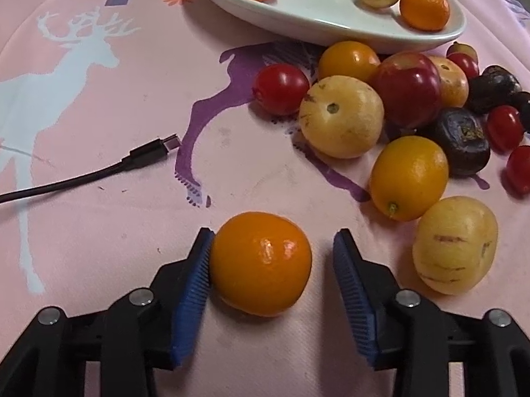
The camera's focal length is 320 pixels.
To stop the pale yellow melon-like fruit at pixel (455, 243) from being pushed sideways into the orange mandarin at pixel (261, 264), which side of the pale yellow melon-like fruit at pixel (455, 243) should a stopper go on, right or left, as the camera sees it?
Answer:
left
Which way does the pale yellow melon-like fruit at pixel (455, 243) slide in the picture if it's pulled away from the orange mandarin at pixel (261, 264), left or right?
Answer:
right
